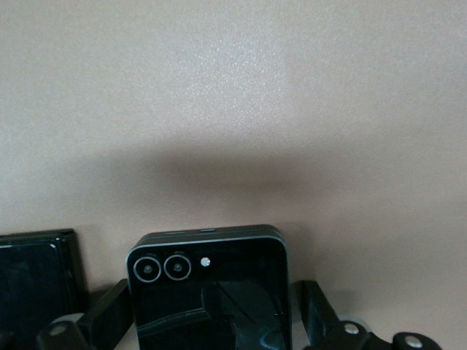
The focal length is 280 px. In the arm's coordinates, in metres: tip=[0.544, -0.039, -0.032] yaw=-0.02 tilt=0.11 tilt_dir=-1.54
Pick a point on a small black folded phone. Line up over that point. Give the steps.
Small black folded phone: at (209, 289)
Going straight down, the gripper lands at: (218, 285)
Error right in the image: about 0.000 m
Error up in the image: about 0.021 m
Image right, in the arm's axes = (cos(yaw), sin(yaw)) = (cos(-0.02), sin(-0.02)) = (1.000, -0.020)
Image up, in the arm's axes = (-sin(yaw), cos(yaw)) = (0.020, 1.000)
Move = error right * image right + error up * image up = 0.000 * (1.000, -0.020) + 0.021 * (0.020, 1.000) = (0.000, 0.021) m
Target = tip + move = (0.544, -0.039) + (0.000, 0.021) = (0.544, -0.018) m
Length of the move = sqrt(0.000^2 + 0.021^2) = 0.021 m
Already lined up (within 0.02 m)? 0.021 >= 0.02, so no
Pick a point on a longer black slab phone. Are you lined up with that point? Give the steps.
Longer black slab phone: at (36, 281)
Going straight down, the gripper lands at: (218, 285)
Error right in the image: about -0.080 m
Error up in the image: about 0.024 m
Image right, in the arm's axes = (cos(yaw), sin(yaw)) = (cos(-0.02), sin(-0.02)) = (1.000, -0.020)
Image up, in the arm's axes = (-sin(yaw), cos(yaw)) = (0.020, 1.000)
Move = error right * image right + error up * image up = -0.080 * (1.000, -0.020) + 0.024 * (0.020, 1.000) = (-0.080, 0.026) m
Target = tip + move = (0.544, -0.039) + (-0.080, 0.026) = (0.464, -0.013) m
Length of the move = sqrt((-0.080)^2 + 0.026^2) = 0.084 m
Lined up (within 0.02 m)? 0.084 >= 0.02, so no
